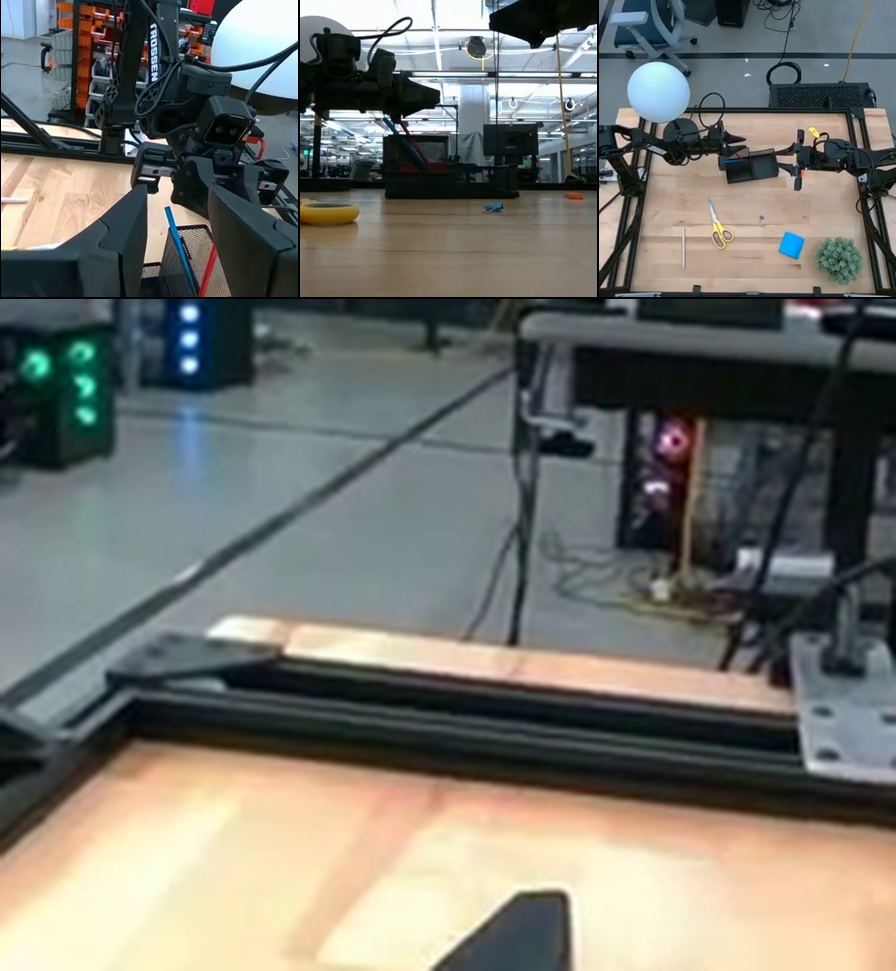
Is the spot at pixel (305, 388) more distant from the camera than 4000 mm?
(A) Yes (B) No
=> (A) Yes
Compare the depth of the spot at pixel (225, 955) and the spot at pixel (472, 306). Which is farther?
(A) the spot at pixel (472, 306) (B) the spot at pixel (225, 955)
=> (A) the spot at pixel (472, 306)
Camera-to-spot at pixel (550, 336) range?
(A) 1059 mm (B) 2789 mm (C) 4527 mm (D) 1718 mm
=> (A) 1059 mm
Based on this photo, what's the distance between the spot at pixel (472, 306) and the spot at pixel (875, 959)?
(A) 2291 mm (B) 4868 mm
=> (B) 4868 mm
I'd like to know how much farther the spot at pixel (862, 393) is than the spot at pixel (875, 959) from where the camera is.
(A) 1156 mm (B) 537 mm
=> (B) 537 mm
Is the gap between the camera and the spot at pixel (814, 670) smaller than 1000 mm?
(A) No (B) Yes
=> (B) Yes
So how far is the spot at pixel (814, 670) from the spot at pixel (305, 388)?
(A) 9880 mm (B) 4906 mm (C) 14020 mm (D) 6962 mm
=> (B) 4906 mm
